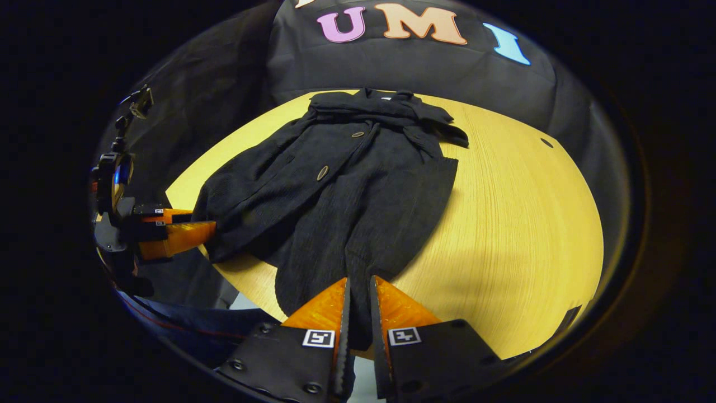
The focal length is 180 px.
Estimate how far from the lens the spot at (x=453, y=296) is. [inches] 4.6
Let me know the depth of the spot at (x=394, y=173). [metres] 0.191
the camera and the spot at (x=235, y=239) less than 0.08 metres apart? Nope
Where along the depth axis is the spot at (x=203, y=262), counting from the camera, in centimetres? 81.0
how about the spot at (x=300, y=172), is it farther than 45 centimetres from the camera Nope
